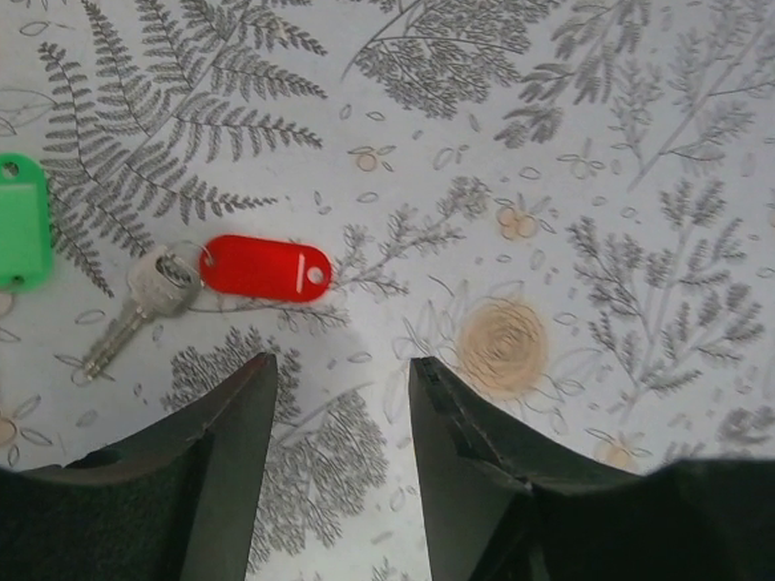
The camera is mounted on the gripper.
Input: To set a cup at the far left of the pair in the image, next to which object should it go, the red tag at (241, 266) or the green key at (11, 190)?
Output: The green key.
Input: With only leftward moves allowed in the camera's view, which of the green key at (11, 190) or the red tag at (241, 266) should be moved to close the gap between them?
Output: The red tag.
